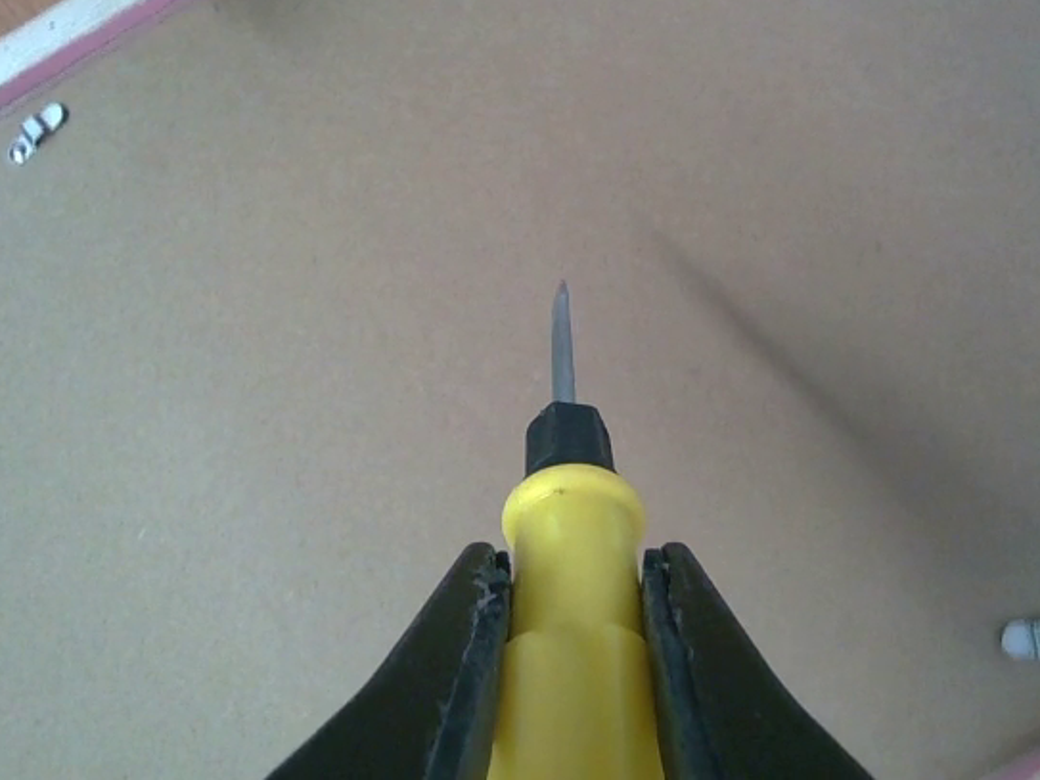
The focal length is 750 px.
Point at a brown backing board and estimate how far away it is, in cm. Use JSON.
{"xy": [767, 104], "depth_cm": 22.2}
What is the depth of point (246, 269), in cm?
23.0
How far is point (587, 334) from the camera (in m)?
0.21
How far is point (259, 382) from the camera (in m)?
0.22
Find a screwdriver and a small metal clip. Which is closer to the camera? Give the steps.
Screwdriver: at (588, 665), depth ≈ 6.6 cm
Small metal clip: at (45, 123), depth ≈ 24.6 cm
Comparison: 6.6 < 24.6
Closer to the camera: screwdriver
